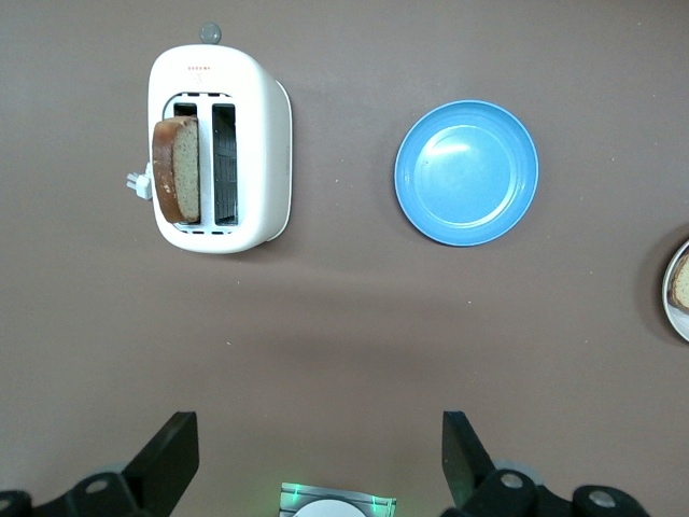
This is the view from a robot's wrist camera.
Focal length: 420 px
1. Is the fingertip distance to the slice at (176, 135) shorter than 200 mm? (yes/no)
No.
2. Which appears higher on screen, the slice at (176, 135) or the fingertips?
The slice at (176, 135).
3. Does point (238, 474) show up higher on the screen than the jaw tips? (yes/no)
No.
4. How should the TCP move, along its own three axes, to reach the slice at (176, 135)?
Left 152 mm, up 162 mm, forward 242 mm.
